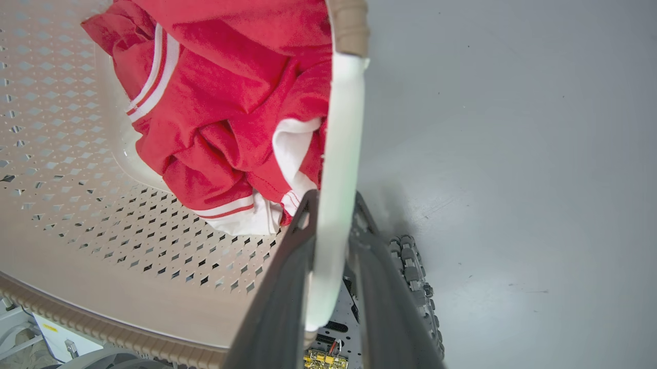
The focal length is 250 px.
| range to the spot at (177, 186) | 19.3 cm. |
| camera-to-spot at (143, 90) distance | 20.7 cm. |
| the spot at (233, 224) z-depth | 21.4 cm. |
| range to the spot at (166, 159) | 18.9 cm. |
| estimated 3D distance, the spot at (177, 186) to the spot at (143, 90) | 9.0 cm. |
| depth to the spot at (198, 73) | 15.7 cm. |
